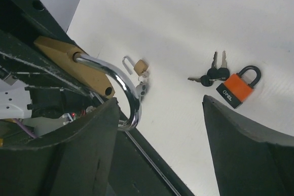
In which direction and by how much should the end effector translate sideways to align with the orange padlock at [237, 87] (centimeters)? 12.2 centimeters to the right
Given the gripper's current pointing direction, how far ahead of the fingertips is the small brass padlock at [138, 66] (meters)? Roughly 0.228 meters
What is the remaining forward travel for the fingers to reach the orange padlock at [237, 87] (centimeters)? Roughly 10.9 centimeters
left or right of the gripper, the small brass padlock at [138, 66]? Left
